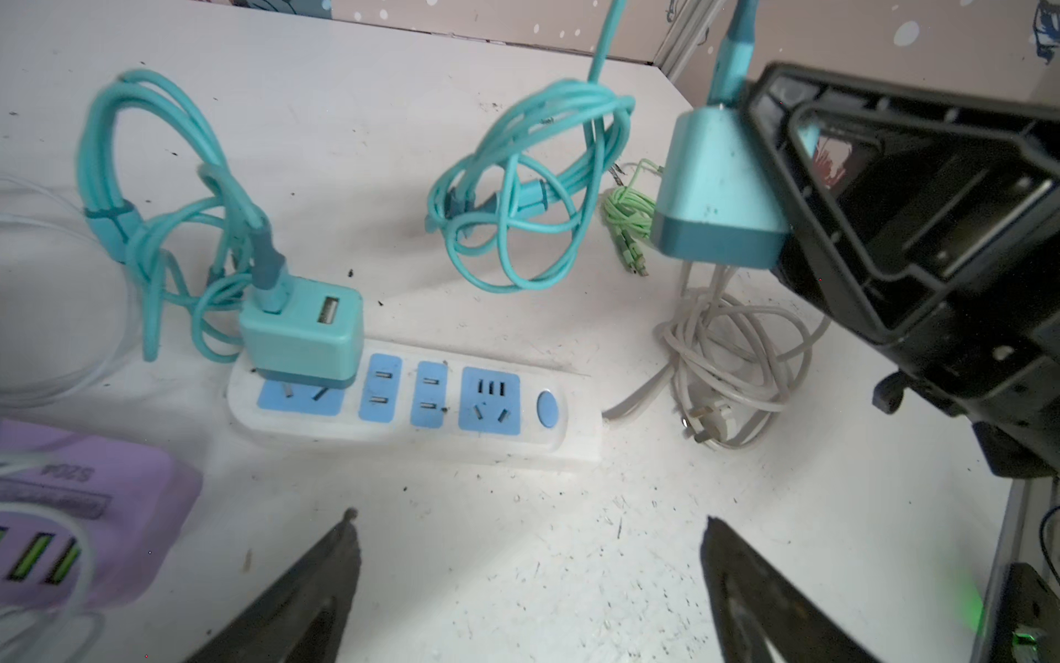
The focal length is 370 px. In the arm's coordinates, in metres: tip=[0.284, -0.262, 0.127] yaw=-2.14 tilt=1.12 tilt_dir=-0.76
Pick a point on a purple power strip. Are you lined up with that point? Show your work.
Purple power strip: at (123, 487)
Going straight down, the gripper lands at: (442, 568)
Error right in the image ≈ -0.124 m
Error up in the image ≈ 0.019 m
Image right, in the arm's axes = (cos(yaw), sin(yaw)) = (cos(-2.14), sin(-2.14)) = (-0.539, -0.842)
Image up, in the arm's axes = (-sin(yaw), cos(yaw)) = (0.842, -0.539)
Move = error right × image right + error up × image up = -0.124 × (-0.539, -0.842) + 0.019 × (0.842, -0.539) = (0.083, 0.094) m
New position = tip + move = (0.284, -0.262) + (0.083, 0.094) = (0.367, -0.168) m
Length of the move = √(0.083² + 0.094²) = 0.125 m
Lined up (within 0.02 m)? 0.125 ≥ 0.02, so no
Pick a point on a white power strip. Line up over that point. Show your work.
White power strip: at (561, 447)
Going straight down, the gripper lands at: (442, 568)
Error right in the image ≈ 0.053 m
Error up in the image ≈ 0.052 m
Image right, in the arm's axes = (cos(yaw), sin(yaw)) = (cos(-2.14), sin(-2.14)) = (-0.539, -0.842)
Image up, in the arm's axes = (-sin(yaw), cos(yaw)) = (0.842, -0.539)
Move = error right × image right + error up × image up = 0.053 × (-0.539, -0.842) + 0.052 × (0.842, -0.539) = (0.015, -0.073) m
New position = tip + move = (0.284, -0.262) + (0.015, -0.073) = (0.299, -0.335) m
Length of the move = √(0.015² + (-0.073)²) = 0.075 m
Lined up to begin with (within 0.02 m)? 0.075 ≥ 0.02, so no
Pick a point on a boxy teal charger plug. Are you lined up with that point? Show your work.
Boxy teal charger plug: at (300, 316)
Going straight down, the gripper lands at: (442, 568)
Error right in the image ≈ -0.078 m
Error up in the image ≈ 0.071 m
Image right, in the arm's axes = (cos(yaw), sin(yaw)) = (cos(-2.14), sin(-2.14)) = (-0.539, -0.842)
Image up, in the arm's axes = (-sin(yaw), cos(yaw)) = (0.842, -0.539)
Move = error right × image right + error up × image up = -0.078 × (-0.539, -0.842) + 0.071 × (0.842, -0.539) = (0.102, 0.027) m
New position = tip + move = (0.284, -0.262) + (0.102, 0.027) = (0.386, -0.235) m
Length of the move = √(0.102² + 0.027²) = 0.106 m
Lined up (within 0.02 m)? 0.106 ≥ 0.02, so no
